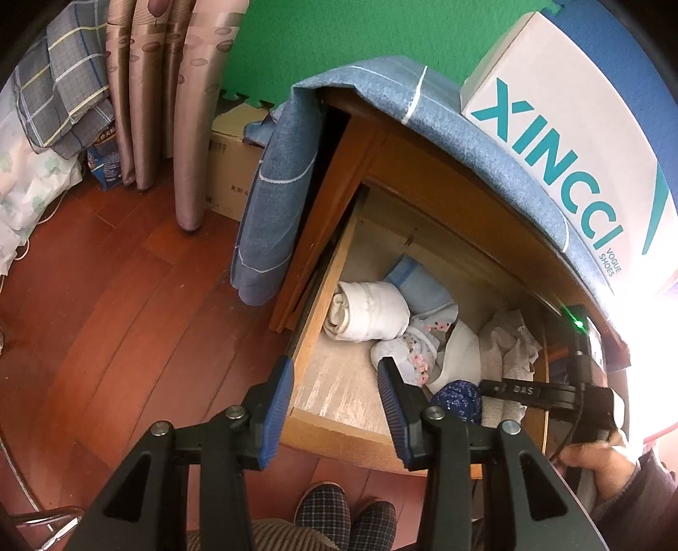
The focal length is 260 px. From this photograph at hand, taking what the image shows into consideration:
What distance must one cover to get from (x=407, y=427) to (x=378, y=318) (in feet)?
0.663

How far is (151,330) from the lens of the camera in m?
0.452

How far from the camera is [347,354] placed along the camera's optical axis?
285mm

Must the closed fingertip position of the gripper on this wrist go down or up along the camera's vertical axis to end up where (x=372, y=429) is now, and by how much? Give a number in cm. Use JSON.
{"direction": "down", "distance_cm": 11.7}

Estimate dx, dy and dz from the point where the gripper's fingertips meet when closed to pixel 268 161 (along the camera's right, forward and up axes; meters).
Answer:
(-0.044, 0.023, 0.120)

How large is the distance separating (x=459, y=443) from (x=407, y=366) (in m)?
0.225

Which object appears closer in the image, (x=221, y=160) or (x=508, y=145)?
(x=508, y=145)

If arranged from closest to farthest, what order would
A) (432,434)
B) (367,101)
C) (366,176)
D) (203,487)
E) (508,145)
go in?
(203,487) < (432,434) < (367,101) < (508,145) < (366,176)

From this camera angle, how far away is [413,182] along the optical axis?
20.3 cm

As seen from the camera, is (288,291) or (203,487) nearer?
(203,487)

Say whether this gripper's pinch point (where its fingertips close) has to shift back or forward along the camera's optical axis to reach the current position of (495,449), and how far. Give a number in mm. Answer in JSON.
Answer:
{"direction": "back", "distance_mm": 72}

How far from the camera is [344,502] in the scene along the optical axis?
1.240 ft

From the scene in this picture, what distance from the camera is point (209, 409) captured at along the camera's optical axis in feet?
1.406

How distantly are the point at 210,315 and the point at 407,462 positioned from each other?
1.775 ft

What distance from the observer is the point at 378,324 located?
269 mm

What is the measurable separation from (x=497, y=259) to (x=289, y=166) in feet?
0.734

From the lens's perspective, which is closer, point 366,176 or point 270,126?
point 366,176

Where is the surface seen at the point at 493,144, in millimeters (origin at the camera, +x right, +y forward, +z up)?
(92, 112, 84)

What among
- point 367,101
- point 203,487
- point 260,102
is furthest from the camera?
point 260,102

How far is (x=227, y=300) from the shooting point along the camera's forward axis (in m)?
0.549

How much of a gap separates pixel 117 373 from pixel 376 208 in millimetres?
597

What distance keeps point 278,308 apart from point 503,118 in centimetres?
43.4

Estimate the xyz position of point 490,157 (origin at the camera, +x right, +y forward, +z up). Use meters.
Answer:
(0.084, 0.109, 0.072)

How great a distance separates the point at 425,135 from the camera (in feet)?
0.359

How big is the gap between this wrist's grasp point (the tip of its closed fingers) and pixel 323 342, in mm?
153

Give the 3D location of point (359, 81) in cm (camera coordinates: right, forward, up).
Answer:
(1.2, 9.6, 10.2)

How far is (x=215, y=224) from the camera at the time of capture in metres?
0.626
